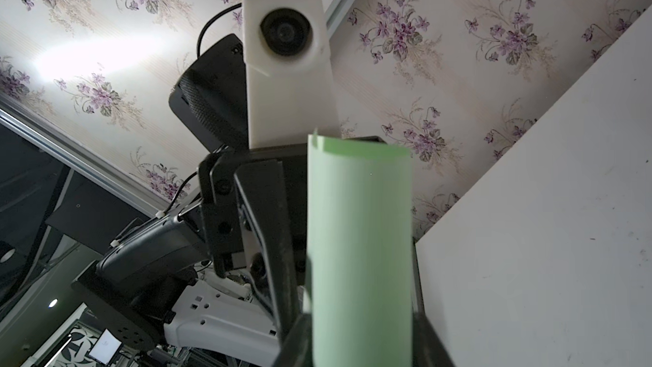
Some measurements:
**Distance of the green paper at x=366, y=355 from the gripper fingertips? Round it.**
3 cm

